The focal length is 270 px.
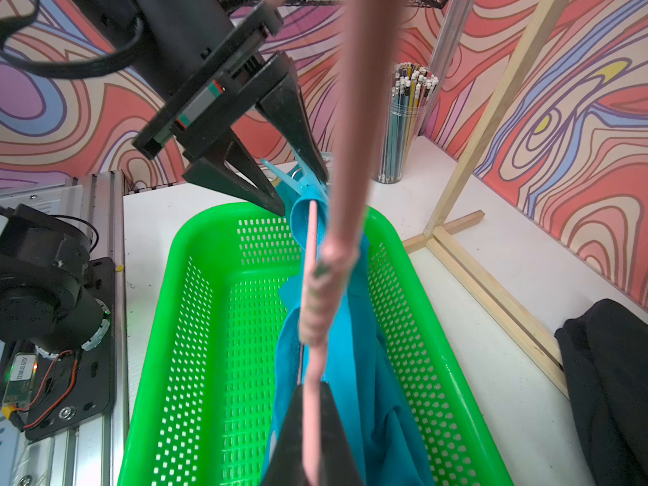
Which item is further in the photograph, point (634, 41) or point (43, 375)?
point (634, 41)

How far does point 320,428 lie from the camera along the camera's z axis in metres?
0.061

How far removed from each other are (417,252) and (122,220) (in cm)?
48.7

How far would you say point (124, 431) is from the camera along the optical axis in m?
0.264

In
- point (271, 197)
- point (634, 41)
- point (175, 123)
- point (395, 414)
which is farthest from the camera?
point (634, 41)

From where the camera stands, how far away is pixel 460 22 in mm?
602

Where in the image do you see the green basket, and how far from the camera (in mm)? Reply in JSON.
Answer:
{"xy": [165, 340], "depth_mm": 232}

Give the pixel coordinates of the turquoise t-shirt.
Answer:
(360,358)

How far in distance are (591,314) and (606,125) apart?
0.301 metres

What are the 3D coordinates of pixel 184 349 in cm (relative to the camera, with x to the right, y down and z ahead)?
(-13.6, 9.6, 25.9)

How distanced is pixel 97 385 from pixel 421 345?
33.7 cm

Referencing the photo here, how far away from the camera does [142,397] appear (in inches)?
7.92

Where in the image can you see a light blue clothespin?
(277, 172)

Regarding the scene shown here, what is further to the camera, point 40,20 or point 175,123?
point 40,20

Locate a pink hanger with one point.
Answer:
[314, 302]

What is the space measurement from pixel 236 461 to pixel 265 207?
0.233 meters

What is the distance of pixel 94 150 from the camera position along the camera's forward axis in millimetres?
461

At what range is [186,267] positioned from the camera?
29.3 cm

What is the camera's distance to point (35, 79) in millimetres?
372

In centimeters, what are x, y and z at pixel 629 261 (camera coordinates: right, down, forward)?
(51.1, 2.9, 47.4)

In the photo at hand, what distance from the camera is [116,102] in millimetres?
434
